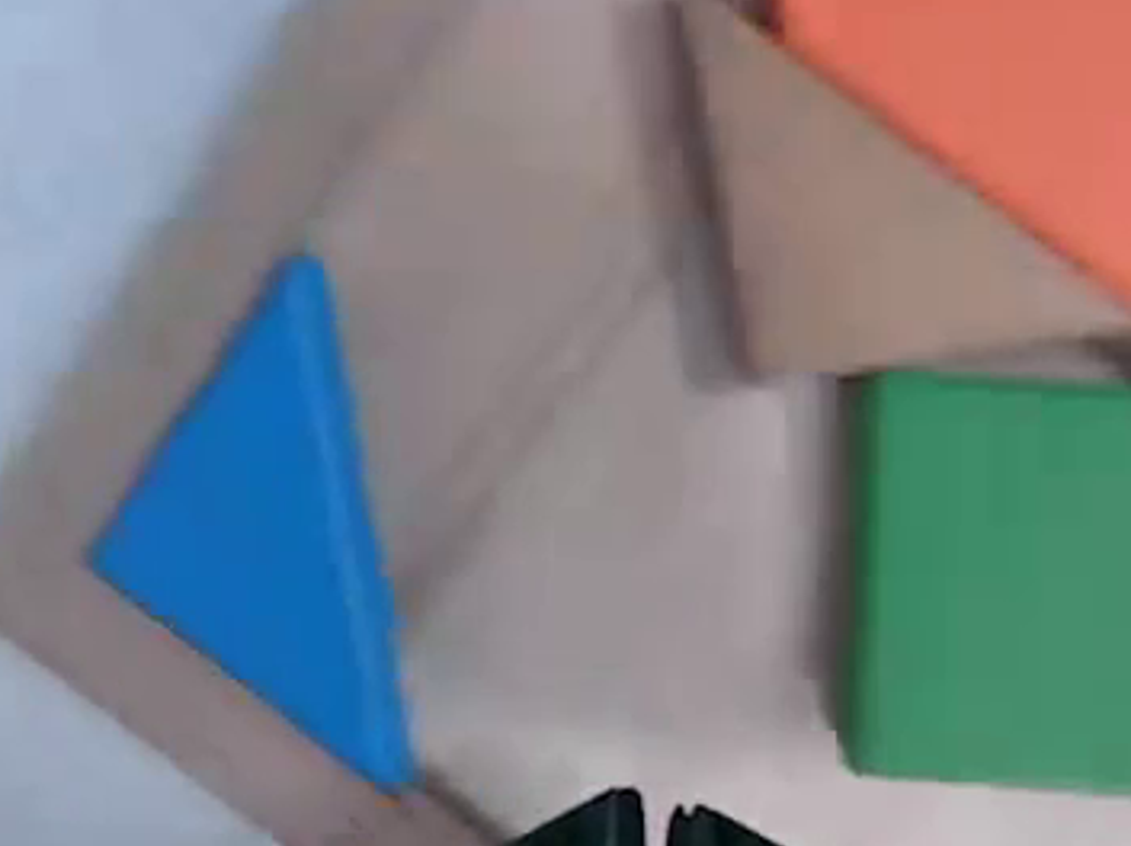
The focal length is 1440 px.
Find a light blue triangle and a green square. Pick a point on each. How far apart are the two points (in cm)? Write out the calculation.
Light blue triangle: pixel (270, 517), depth: about 13.0 cm
Green square: pixel (1058, 581), depth: about 12.6 cm
Offset in the image plane: about 7.0 cm
Depth offset = 13.0 - 12.6 = 0.4 cm
Straight-line distance = sqrt(offset in the image plane^2 + depth offset^2) = sqrt(7.0^2 + 0.4^2) = 7.0 cm
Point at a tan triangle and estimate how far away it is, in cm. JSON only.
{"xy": [860, 225], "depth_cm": 12.4}
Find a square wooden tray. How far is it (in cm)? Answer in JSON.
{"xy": [527, 341], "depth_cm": 13.2}
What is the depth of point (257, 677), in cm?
13.3
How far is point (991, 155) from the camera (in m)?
0.122
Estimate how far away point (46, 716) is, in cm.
14.0
